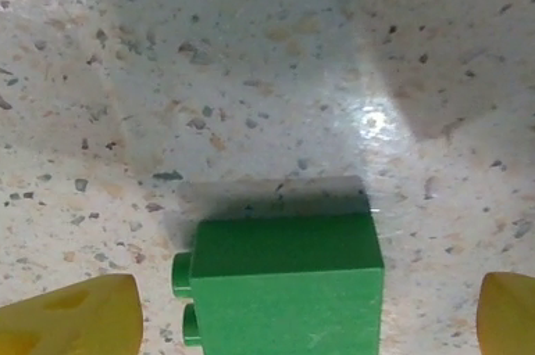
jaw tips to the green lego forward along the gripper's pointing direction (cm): 1.2
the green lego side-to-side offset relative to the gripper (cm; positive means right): -0.4
